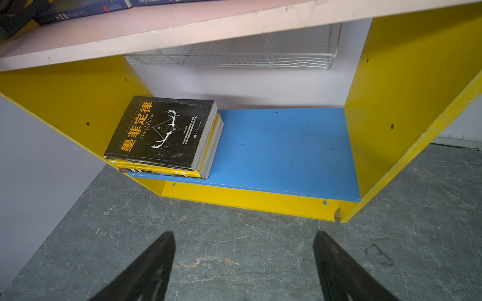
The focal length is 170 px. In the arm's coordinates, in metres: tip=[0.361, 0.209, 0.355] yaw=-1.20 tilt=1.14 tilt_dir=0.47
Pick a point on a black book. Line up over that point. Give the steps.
Black book: pixel (161, 130)
Going straight down, the gripper lands at: (275, 273)
Offset right in the picture ≈ -0.195 m
Offset up in the picture ≈ 0.219 m
Picture right, in the arm's axes = (cos(yaw), sin(yaw)) = (cos(-1.20), sin(-1.20)) = (0.362, -0.932)
Picture up, in the arm's axes = (-sin(yaw), cos(yaw)) = (0.932, 0.362)
Move = offset right * picture right + offset up * picture up = -0.195 * (0.362, -0.932) + 0.219 * (0.932, 0.362) = (0.134, 0.261) m
Goal = tip + move = (0.361, 0.209) + (0.134, 0.261) = (0.495, 0.470) m
Length of the move = sqrt(0.134^2 + 0.261^2) = 0.293 m
Lined up before the move (within 0.02 m)? 0.293 >= 0.02, so no
